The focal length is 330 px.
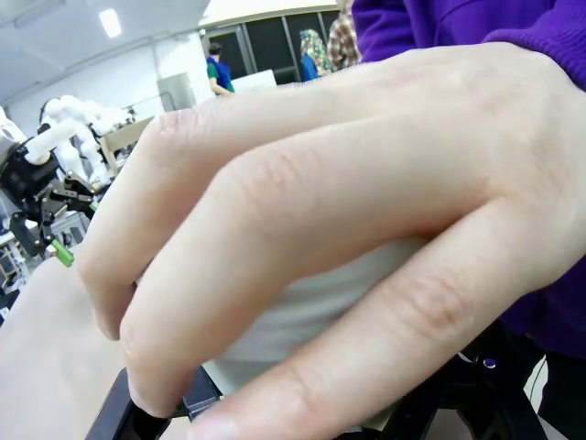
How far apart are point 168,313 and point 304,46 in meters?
4.731

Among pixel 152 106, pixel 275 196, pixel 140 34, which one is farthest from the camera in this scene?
pixel 152 106

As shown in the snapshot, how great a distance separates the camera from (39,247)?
1.123 feet

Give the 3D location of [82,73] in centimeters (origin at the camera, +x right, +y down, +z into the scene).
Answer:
(-388.5, -285.7, 484.4)

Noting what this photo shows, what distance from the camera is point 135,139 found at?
0.439 metres

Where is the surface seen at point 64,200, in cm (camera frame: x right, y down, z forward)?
(-32.6, -4.0, 39.8)

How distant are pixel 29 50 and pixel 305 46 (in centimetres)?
384.9

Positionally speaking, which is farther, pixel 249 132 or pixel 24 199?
pixel 24 199

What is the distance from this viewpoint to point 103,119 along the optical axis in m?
1.855

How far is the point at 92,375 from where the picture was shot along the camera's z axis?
0.301 metres

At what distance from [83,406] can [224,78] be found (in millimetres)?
4357

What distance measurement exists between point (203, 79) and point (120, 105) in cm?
165.9

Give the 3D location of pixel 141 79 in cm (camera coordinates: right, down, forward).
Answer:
(-280.5, -275.9, 532.8)

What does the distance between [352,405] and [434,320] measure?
0.062 ft

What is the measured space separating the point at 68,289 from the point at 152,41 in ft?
20.548

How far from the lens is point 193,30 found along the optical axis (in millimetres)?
5400

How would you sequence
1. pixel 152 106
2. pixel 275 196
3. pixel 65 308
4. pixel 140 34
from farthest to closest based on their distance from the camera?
1. pixel 152 106
2. pixel 140 34
3. pixel 65 308
4. pixel 275 196

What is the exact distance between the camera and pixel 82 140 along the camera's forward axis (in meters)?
2.367

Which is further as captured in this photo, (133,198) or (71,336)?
(71,336)

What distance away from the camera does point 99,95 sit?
5.106 meters

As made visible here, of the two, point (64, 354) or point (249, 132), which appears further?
point (64, 354)

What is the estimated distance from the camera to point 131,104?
539.2cm

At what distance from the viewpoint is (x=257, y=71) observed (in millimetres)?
6066
